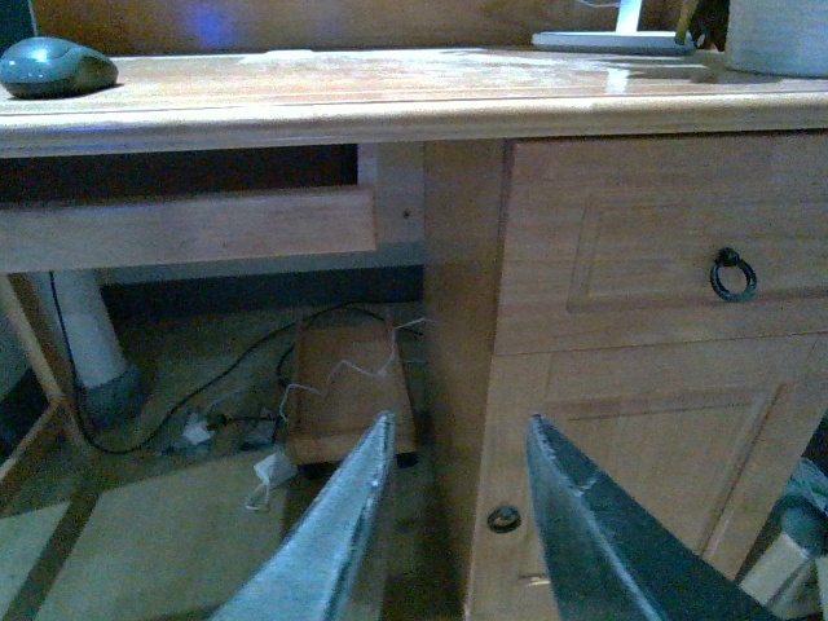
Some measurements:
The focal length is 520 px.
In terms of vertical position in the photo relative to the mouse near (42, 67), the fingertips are further down.
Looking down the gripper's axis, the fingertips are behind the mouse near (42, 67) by 333 millimetres.
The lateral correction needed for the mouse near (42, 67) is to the left.
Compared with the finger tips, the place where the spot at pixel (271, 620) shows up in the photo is lower.
